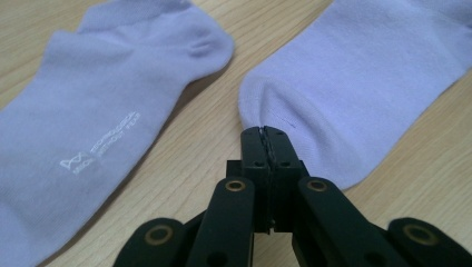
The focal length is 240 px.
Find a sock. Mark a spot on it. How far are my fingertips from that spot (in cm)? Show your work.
Where the fingertips would meet: pixel (256, 149), depth ≈ 11.4 cm
Sock: pixel (346, 86), depth ≈ 13.0 cm
Forward = object depth - fingertip depth = 13.0 - 11.4 = 1.6 cm
Right of the fingertips ≈ 5.0 cm
Down from the fingertips ≈ -3.3 cm
Total distance = √(forward² + right² + down²) = √(1.6² + 5.0² + (-3.3)²) = 6.2 cm
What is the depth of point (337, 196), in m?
0.064
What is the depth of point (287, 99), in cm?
11.7
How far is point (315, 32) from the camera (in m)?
0.147
